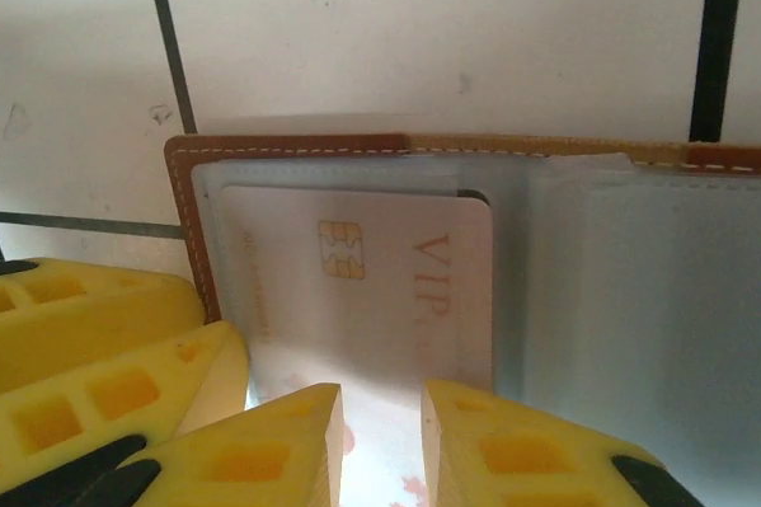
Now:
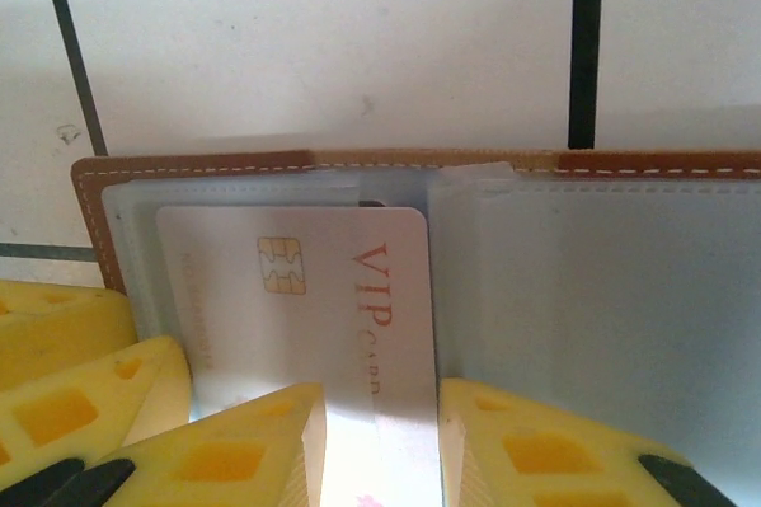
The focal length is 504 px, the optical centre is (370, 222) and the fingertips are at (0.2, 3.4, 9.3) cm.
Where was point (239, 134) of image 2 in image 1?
[327, 112]
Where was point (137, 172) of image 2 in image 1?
[228, 150]
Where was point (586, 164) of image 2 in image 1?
[720, 159]
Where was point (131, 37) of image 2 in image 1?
[225, 21]
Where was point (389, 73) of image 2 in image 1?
[490, 48]
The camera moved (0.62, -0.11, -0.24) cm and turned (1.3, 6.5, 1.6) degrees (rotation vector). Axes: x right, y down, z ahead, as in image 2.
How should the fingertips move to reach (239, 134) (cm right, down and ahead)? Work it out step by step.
Match in image 1: (327, 112)
Lens distortion: small
Without the rotation = (327, 112) rotated by (-1.3, -6.5, -1.6) degrees = (266, 124)
Parallax in x = 266 - 239 = 27 px
Pixels from centre = 266 - 370 = -104 px
Depth = (focal length * move right - pixels from centre * move ahead) / parallax = (504 * 0.62 - (-104) * (-0.24)) / 27 = (312.48 - 24.96) / 27 = 287.52 / 27 = 10.6 cm
Right of the camera = (x - centre x) * depth / focal length = (239 - 370) * 10.6 / 504 = -2.8 cm
Down from the camera = (y - centre y) * depth / focal length = (134 - 222) * 10.6 / 504 = -1.9 cm
From the fingertips = (right, down, depth) - fingertips = (-2.8, -1.9, 10.6) - (0.2, 3.4, 9.3) = (-3.0, -5.3, 1.3) cm
Between the fingers? no
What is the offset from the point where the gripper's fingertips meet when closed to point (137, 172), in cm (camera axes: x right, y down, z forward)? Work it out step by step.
Match in image 1: (228, 150)
Lens distortion: small
Without the rotation = (228, 150) rotated by (-1.3, -6.5, -1.6) degrees = (163, 164)
Parallax in x = 163 - 137 = 26 px
Pixels from centre = 163 - 370 = -207 px
Depth = (focal length * move right - pixels from centre * move ahead) / parallax = (504 * 0.62 - (-207) * (-0.24)) / 26 = (312.48 - 49.68) / 26 = 262.8 / 26 = 10.1 cm
Right of the camera = (x - centre x) * depth / focal length = (137 - 370) * 10.1 / 504 = -4.7 cm
Down from the camera = (y - centre y) * depth / focal length = (172 - 222) * 10.1 / 504 = -1.0 cm
From the fingertips = (right, down, depth) - fingertips = (-4.7, -1.0, 10.1) - (0.2, 3.4, 9.3) = (-4.9, -4.4, 0.8) cm
Between the fingers? no
